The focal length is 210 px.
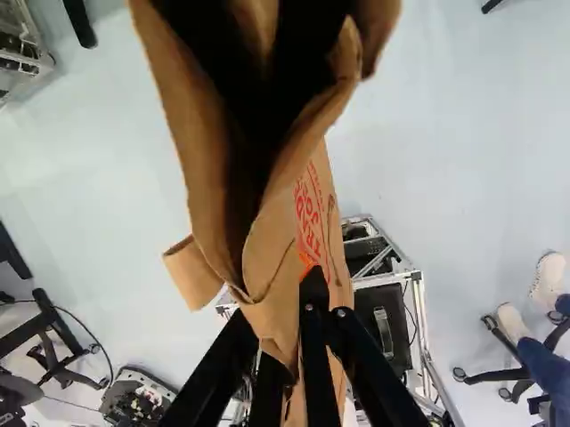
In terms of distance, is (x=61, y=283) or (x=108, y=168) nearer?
(x=108, y=168)

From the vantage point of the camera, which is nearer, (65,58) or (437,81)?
(437,81)

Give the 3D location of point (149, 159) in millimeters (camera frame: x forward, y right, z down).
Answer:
(1079, -739, -319)

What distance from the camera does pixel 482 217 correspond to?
1.008m

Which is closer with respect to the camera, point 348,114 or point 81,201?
point 348,114

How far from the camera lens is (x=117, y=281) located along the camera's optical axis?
4.453 feet

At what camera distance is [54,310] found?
148.1 cm

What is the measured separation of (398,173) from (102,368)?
252.1 centimetres

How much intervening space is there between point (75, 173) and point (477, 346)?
8.239 feet

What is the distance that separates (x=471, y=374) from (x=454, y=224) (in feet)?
3.436

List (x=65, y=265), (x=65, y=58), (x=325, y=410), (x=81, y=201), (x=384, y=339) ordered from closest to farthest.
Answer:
(x=325, y=410), (x=384, y=339), (x=65, y=58), (x=81, y=201), (x=65, y=265)

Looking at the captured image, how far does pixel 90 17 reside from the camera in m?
0.897

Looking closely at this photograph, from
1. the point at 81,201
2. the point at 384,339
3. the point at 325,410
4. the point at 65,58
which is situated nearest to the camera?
the point at 325,410

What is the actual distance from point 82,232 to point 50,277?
515mm

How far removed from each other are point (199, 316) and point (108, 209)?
83.1 cm

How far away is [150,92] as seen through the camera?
3.198 ft

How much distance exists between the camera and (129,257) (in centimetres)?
128.7

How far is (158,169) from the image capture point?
1.090 meters

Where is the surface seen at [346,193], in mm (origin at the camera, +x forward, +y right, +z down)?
(1030, 251, -138)

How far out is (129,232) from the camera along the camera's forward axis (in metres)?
1.231

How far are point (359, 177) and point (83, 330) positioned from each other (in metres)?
2.182

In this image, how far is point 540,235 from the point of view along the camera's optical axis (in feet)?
3.321

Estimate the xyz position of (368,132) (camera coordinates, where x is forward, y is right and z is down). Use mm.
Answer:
(940, 327, -394)
